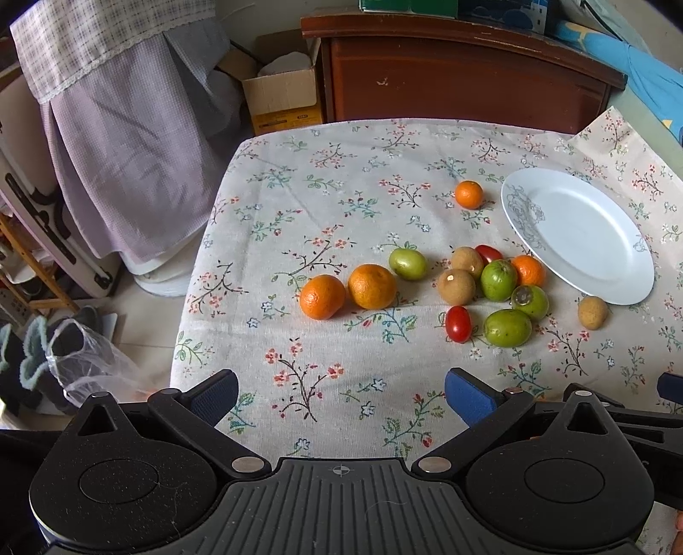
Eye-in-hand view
1. Verify: width of the orange located at x=371, y=282 > 16mm?
yes
2. Pick the farther one: the white plate or the red tomato located at x=459, y=324.
The more distant is the white plate.
3. Distance of the orange located at x=371, y=282 from the lens, in millimetres?
The orange located at x=371, y=282 sits about 216mm away.
